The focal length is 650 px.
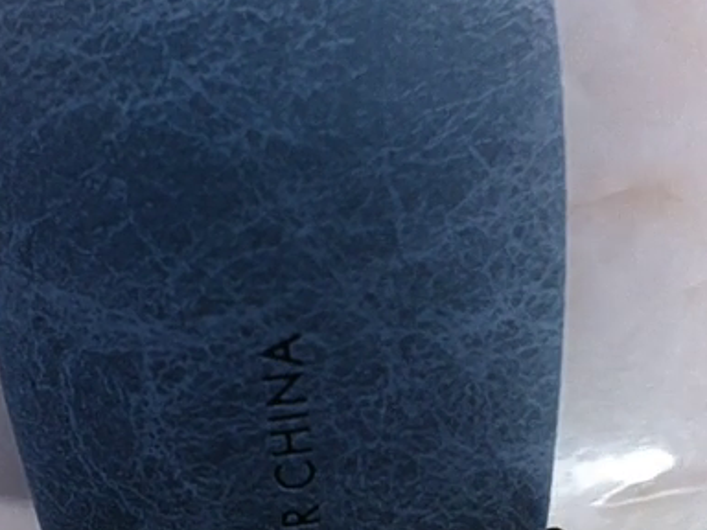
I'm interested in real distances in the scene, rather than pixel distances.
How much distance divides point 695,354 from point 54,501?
0.115m

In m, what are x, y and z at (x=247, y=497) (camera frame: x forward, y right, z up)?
(0.069, -0.012, -0.026)

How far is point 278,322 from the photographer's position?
65 millimetres

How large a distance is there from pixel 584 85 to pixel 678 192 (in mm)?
28

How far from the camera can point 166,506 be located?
0.068 m

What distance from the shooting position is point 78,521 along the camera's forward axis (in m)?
0.067

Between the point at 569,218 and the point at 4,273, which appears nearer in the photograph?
the point at 4,273

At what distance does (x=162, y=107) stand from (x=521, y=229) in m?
0.039

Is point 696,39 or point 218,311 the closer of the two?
point 218,311

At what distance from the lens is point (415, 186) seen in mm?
64

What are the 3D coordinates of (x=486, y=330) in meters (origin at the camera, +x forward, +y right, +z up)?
(0.069, 0.014, -0.007)

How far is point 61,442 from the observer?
0.212ft

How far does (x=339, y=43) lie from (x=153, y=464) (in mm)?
48

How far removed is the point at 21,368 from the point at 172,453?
0.061 ft

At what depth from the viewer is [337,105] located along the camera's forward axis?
2.42 inches

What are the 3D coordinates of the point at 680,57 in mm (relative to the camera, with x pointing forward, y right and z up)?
(104, 60, 37)

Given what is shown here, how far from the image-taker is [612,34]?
0.332 feet

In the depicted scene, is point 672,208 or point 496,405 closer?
point 496,405

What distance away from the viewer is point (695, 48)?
0.104m

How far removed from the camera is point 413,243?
6.6 cm

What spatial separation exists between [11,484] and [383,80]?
0.321ft
